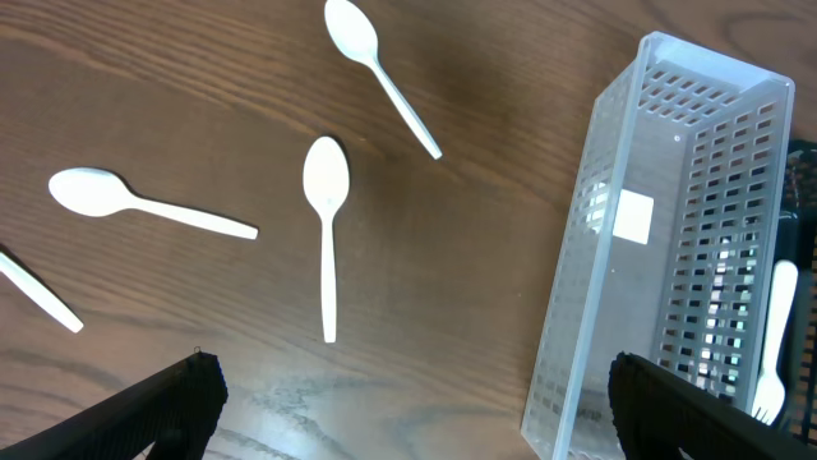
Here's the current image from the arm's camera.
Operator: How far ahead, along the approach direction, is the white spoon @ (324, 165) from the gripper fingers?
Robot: I'd say 26.9 cm.
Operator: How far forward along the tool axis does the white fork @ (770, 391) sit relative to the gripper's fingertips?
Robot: 19.5 cm.
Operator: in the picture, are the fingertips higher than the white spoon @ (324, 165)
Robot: No.
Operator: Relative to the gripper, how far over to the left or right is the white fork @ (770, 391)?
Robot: Estimate: 31.9 cm right.
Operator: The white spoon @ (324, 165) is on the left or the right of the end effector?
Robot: I'd say left.
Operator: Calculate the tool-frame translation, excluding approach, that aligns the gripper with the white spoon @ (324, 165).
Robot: Shift 7.4 cm left and 3.3 cm down.
